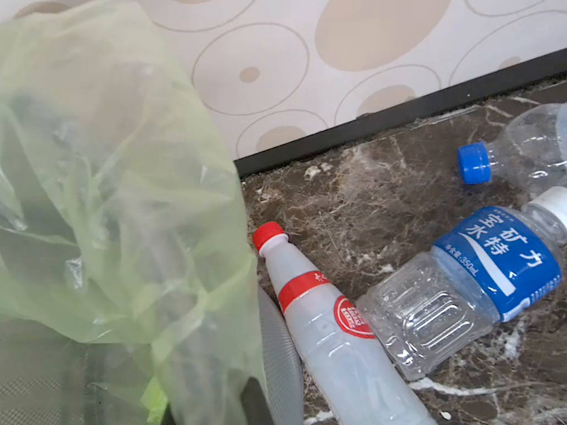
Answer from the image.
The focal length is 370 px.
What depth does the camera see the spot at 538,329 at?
About 31.2 centimetres from the camera.
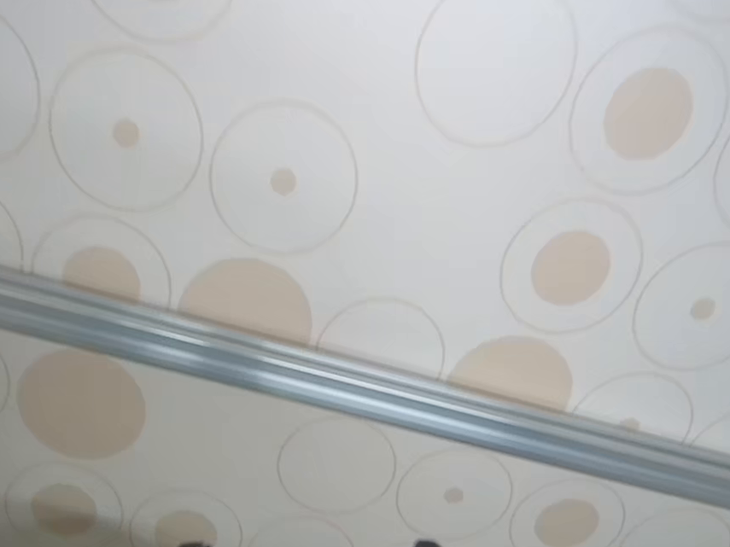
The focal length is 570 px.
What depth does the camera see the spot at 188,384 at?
About 46.2 centimetres from the camera.
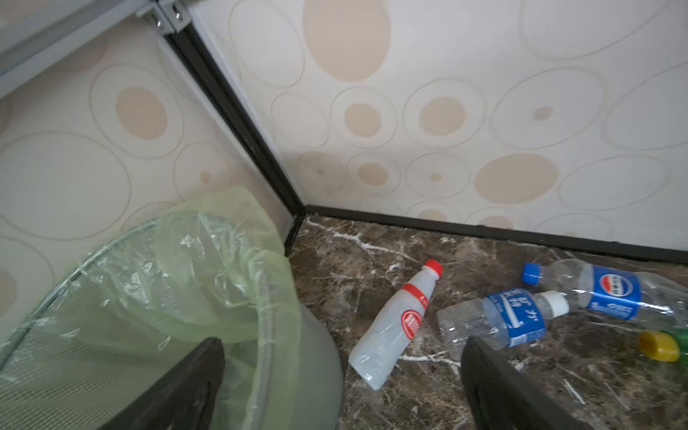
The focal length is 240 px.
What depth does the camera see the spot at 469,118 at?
About 31.7 centimetres from the camera.
